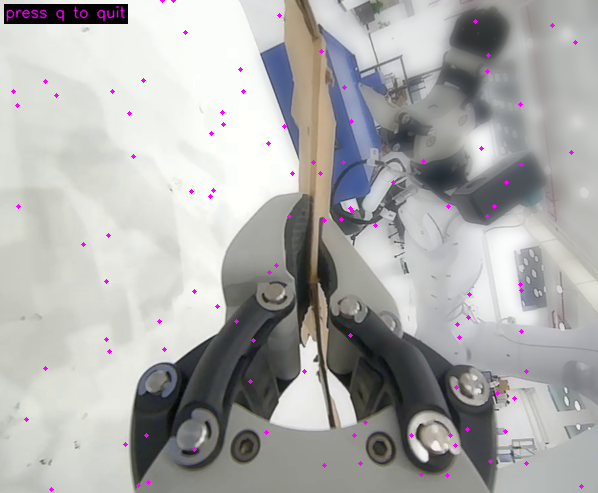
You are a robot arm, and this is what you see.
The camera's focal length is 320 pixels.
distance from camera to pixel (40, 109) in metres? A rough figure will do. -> ~0.24 meters
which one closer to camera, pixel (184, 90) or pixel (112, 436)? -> pixel (112, 436)
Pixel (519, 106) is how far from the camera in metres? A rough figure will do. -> ~6.26 meters
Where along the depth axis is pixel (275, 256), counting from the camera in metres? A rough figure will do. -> ~0.10 meters
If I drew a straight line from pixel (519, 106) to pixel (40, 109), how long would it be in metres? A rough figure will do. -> ~8.26 meters
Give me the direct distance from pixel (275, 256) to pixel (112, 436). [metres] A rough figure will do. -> ~0.24 meters
